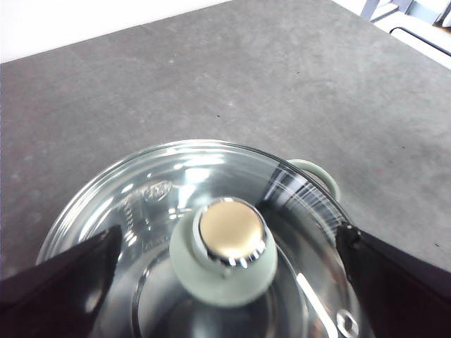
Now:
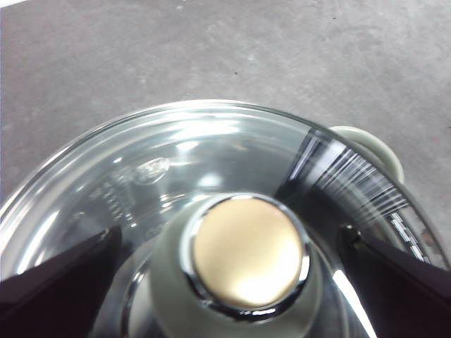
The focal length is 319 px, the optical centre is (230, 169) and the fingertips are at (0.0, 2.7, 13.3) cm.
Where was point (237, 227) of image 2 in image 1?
[226, 216]
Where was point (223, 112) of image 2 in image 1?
[212, 148]
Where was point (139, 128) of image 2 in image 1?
[151, 159]
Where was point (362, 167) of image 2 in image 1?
[310, 189]
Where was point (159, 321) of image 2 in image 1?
[178, 275]
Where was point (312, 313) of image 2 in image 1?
[270, 271]
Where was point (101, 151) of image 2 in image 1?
[122, 177]
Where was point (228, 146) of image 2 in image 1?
[215, 173]
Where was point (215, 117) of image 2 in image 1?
[206, 152]
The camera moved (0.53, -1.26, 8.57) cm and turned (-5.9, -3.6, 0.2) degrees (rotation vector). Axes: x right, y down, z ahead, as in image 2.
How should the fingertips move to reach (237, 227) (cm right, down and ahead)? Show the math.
Match in image 1: (226, 216)
Lens distortion: small
Without the rotation = (226, 216) rotated by (5.9, 3.6, -0.2) degrees = (246, 183)
Disparity in y = 183 - 227 = -44 px
Pixels from centre = 183 - 169 = 14 px
Depth = (focal length × move down - pixels from centre × move ahead) / disparity = (319 × (-1.26) - 14 × 8.57) / (-44) = (-401.94 - 119.98) / (-44) = -521.92 / (-44) = 11.9 cm
Right of the camera = (x - centre x) × depth / focal length = (237 - 230) × 11.9 / 319 = 0.3 cm
Down from the camera = (y - centre y) × depth / focal length = (227 - 169) × 11.9 / 319 = 2.2 cm
From the fingertips = (right, down, depth) - fingertips = (0.3, 2.2, 11.9) - (0.0, 2.7, 13.3) = (0.3, -0.5, -1.4) cm
Between the fingers? yes
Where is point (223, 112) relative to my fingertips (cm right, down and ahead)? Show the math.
Match in image 1: (212, 148)
Lens distortion: small
Without the rotation = (212, 148) rotated by (5.9, 3.6, -0.2) degrees = (232, 115)
Disparity in x = 232 - 223 = 9 px, too small to triangulate
Depth by eye ≈ 22.7 cm
Right of the camera = (x - centre x) × depth / focal length = (223 - 230) × 22.7 / 319 = -0.5 cm
Down from the camera = (y - centre y) × depth / focal length = (112 - 169) × 22.7 / 319 = -4.1 cm
From the fingertips = (right, down, depth) - fingertips = (-0.5, -4.1, 22.7) - (0.0, 2.7, 13.3) = (-0.5, -6.8, 9.4) cm
Between the fingers? no
